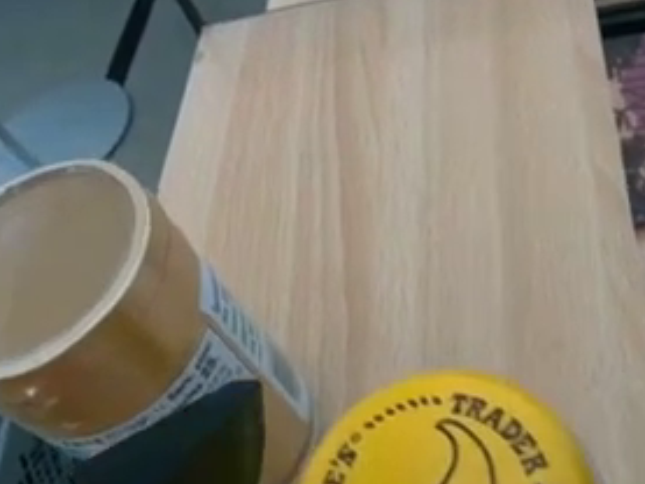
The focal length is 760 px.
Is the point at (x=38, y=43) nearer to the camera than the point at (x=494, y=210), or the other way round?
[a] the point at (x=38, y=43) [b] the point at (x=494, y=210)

b

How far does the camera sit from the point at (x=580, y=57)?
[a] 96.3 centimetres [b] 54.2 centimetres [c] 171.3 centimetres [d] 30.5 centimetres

d

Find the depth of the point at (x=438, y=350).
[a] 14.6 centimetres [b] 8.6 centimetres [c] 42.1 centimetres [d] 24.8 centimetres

d

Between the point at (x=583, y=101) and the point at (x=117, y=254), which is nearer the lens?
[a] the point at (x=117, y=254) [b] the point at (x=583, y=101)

a

